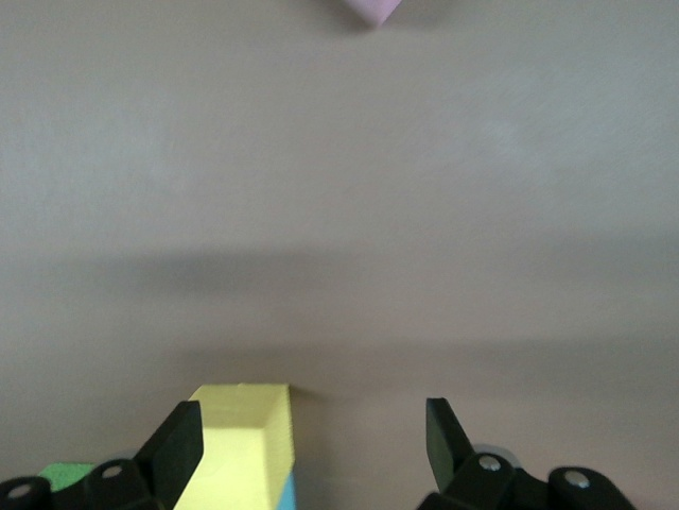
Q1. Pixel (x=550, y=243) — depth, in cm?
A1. Close to 26.5 centimeters.

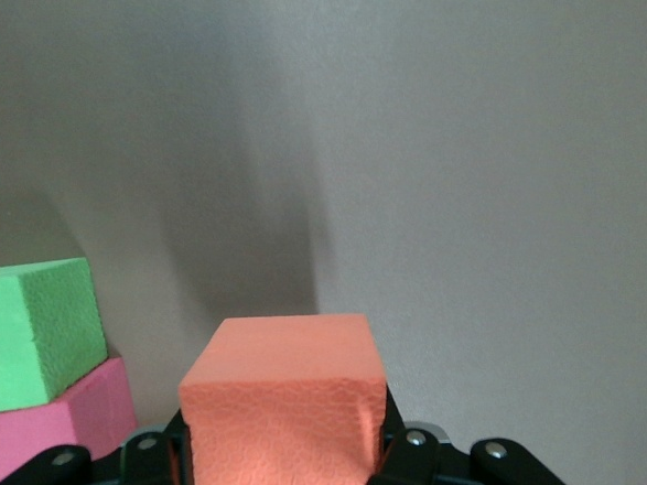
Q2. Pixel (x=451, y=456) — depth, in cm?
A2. Close to 11.3 centimeters.

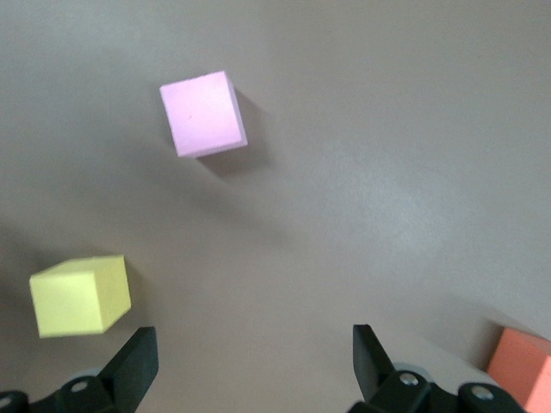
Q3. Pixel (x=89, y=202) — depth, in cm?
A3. Close to 36.4 centimeters.

